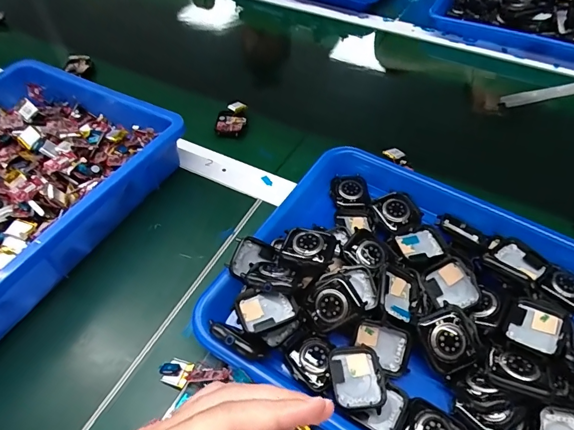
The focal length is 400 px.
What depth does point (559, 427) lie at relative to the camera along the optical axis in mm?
261

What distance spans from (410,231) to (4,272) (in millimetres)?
323

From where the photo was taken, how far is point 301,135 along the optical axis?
19.38 inches

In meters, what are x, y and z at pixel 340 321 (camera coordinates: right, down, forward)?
(0.039, 0.078, 0.293)

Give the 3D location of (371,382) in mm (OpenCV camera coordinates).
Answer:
(59, 118, 279)

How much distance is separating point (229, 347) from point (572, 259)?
0.31 m

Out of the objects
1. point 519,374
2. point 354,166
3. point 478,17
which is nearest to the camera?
point 519,374

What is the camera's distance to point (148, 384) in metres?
0.32

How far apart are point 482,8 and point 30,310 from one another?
0.79 metres

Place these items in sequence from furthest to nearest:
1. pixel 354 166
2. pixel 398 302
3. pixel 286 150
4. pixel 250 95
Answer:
pixel 250 95 > pixel 286 150 > pixel 354 166 > pixel 398 302

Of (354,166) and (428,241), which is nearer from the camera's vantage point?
(428,241)

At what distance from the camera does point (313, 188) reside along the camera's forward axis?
1.273 ft

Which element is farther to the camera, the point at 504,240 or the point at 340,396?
the point at 504,240

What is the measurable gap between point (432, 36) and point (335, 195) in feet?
1.44

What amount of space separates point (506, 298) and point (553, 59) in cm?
48.5

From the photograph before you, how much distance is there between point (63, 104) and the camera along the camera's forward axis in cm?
46.0

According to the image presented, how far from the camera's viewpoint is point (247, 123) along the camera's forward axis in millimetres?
497

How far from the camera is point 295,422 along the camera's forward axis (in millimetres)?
169

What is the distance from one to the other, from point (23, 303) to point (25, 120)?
0.667 feet

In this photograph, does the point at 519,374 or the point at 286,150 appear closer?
the point at 519,374

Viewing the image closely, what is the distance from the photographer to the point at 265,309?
29.3cm

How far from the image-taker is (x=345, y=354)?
11.40 inches

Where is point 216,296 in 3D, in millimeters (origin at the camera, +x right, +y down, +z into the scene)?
(-54, 63, 308)
